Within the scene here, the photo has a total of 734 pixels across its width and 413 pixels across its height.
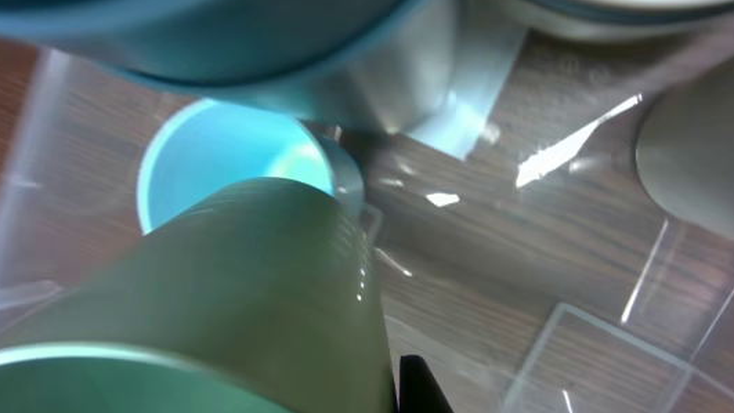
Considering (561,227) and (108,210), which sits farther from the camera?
(108,210)

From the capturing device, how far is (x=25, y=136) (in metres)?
0.297

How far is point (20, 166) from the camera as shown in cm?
30.0

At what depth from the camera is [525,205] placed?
229 mm

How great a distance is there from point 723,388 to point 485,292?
4.97 inches

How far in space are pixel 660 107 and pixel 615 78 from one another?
26 millimetres

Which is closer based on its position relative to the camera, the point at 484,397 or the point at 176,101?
the point at 484,397

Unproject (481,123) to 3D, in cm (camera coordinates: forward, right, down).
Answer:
(23.1, 6.0, -4.3)

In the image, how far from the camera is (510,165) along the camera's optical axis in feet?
0.753

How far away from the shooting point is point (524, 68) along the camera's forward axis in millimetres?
225

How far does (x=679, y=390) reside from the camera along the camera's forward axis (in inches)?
8.56

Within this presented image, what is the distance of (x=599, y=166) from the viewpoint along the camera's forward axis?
22.0cm

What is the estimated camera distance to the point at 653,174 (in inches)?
7.87

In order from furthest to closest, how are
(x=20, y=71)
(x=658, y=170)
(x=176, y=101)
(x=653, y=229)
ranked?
(x=20, y=71) → (x=176, y=101) → (x=653, y=229) → (x=658, y=170)

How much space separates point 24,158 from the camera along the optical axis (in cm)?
29.8

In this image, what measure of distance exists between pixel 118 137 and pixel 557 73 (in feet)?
0.841

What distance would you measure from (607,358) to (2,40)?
0.408m

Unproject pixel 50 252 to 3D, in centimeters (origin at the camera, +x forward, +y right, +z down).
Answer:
(29.9, -20.7, 3.0)

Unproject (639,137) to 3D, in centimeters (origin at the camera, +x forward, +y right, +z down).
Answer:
(21.5, 13.4, -3.4)

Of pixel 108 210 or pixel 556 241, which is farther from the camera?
pixel 108 210

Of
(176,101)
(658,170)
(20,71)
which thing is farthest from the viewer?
(20,71)

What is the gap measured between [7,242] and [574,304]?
357 mm

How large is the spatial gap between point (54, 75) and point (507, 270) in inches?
11.76
